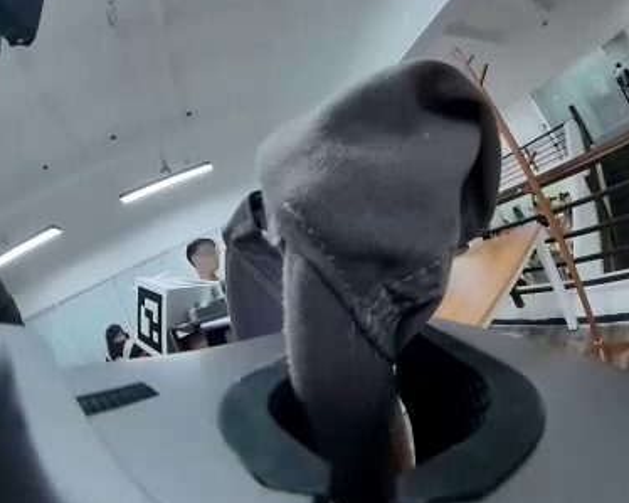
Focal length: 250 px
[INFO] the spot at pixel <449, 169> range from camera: 0.062 meters
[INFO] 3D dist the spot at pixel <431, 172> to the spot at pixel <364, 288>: 0.037 meters
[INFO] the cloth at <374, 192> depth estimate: 0.061 meters
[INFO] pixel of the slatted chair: no slatted chair in view
